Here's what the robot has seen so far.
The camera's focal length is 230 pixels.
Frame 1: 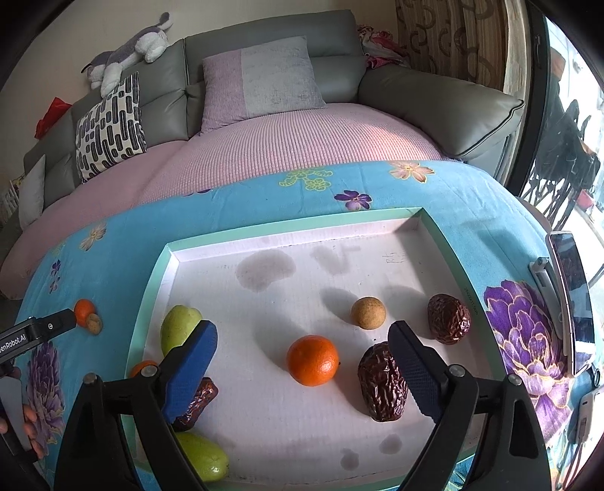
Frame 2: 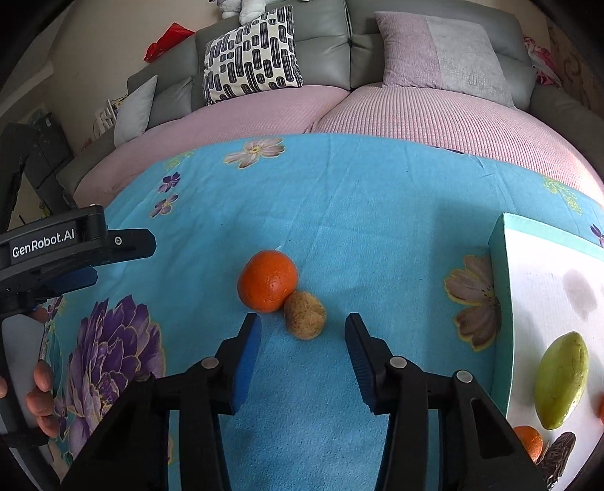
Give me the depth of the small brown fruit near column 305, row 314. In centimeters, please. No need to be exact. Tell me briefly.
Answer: It's about 12 centimeters away.
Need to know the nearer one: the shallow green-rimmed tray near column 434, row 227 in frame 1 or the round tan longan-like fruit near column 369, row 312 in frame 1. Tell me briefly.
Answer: The round tan longan-like fruit is closer to the camera.
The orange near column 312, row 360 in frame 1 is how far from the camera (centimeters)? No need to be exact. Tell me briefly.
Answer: The orange near column 312, row 360 in frame 1 sits about 14 centimeters away.
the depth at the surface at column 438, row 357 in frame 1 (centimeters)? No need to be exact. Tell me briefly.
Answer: Approximately 7 centimeters.
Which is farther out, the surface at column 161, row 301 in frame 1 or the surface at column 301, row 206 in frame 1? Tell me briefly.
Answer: The surface at column 301, row 206 in frame 1 is farther.
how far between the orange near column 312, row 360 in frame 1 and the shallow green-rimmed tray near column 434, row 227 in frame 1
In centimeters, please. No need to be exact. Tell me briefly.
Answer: The distance is about 18 centimeters.
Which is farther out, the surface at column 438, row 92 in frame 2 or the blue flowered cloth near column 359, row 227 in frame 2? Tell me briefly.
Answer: The surface at column 438, row 92 in frame 2.
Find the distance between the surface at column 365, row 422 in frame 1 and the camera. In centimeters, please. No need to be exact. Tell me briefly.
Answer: 13 centimeters or so.
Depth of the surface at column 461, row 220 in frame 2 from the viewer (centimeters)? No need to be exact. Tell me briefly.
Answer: Approximately 16 centimeters.
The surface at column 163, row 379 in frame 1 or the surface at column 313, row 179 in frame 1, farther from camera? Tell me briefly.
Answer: The surface at column 313, row 179 in frame 1, I'd say.
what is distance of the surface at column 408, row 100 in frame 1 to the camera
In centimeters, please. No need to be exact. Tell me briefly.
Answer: The surface at column 408, row 100 in frame 1 sits about 49 centimeters away.
